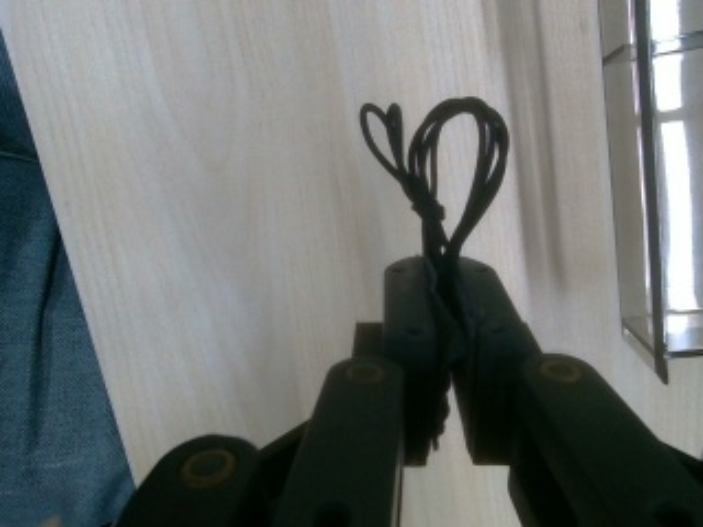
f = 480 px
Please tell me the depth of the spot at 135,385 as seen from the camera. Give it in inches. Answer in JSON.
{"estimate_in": 7.4}
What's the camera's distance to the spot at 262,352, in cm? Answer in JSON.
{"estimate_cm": 18.0}
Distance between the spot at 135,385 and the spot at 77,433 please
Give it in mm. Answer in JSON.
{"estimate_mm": 69}
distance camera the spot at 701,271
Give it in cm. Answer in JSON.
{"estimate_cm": 15.5}
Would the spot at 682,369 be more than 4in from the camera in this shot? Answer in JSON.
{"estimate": true}
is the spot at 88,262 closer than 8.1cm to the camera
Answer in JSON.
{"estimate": false}
